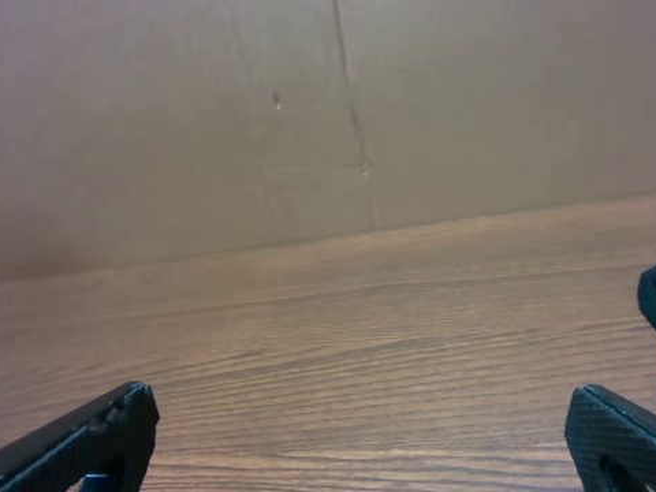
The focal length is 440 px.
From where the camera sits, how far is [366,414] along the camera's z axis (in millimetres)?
339

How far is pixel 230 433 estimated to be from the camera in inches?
14.05

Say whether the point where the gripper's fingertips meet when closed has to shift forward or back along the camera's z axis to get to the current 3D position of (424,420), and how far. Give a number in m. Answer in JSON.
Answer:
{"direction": "forward", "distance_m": 0.224}

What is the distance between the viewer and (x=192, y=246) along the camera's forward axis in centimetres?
72.6

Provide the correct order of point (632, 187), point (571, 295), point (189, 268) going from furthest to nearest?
point (189, 268) → point (632, 187) → point (571, 295)

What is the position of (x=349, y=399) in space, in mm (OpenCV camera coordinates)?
(18, 124, 357)

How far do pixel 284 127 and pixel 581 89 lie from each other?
1.263 feet

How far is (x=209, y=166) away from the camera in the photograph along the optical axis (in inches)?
26.00

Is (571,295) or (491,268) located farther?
(491,268)

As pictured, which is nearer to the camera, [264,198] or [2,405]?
[2,405]

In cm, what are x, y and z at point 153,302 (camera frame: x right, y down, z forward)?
(-23.1, 7.6, 60.9)

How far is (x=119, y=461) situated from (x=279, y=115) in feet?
1.864

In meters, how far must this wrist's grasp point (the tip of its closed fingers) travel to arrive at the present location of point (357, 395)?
0.279

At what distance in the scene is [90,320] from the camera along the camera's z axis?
0.607m

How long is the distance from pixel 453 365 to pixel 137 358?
0.336 m

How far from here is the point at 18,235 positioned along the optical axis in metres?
0.780

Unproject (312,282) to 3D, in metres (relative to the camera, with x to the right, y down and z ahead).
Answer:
(-0.018, 0.045, 0.555)

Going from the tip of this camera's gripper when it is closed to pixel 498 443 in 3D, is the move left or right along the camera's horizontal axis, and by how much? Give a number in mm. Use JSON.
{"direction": "right", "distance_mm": 106}

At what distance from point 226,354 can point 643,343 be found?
0.375 metres

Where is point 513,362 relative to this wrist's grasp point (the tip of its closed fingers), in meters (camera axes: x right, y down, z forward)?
(0.142, 0.059, 0.251)

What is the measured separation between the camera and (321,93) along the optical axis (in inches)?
23.13

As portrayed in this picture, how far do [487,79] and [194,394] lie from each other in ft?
1.599

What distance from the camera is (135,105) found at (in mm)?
642

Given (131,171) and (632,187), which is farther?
(131,171)

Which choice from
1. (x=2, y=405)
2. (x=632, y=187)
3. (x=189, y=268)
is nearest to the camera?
(x=2, y=405)

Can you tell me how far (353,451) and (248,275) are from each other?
34.8 centimetres

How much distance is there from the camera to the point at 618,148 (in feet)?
1.780
